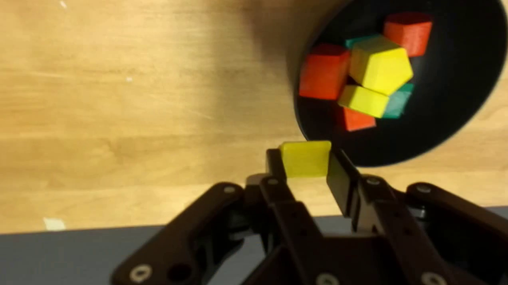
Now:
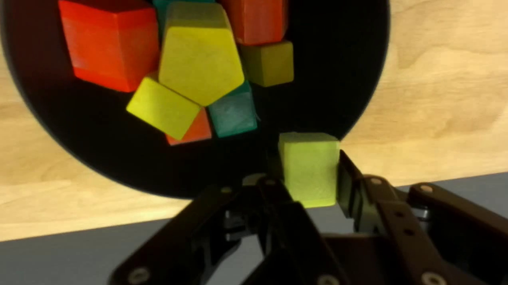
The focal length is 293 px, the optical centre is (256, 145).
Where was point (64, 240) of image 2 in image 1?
hidden
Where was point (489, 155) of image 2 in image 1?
out of view
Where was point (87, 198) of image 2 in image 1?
hidden
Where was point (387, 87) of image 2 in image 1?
[468, 131]
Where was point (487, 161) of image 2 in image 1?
out of view
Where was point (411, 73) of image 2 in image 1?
[486, 123]
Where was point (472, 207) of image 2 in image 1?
on the gripper
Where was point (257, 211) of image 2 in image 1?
on the gripper
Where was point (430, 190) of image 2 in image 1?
on the gripper
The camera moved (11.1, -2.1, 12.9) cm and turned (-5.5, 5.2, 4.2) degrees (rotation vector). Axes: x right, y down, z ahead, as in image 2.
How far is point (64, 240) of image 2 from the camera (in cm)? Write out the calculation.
Same point in image 1: hidden, so can't triangulate
Depth by eye ≈ 29.2 cm
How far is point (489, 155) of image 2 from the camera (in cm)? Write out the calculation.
Same point in image 1: out of view, so can't triangulate
Depth by eye ≈ 34.1 cm
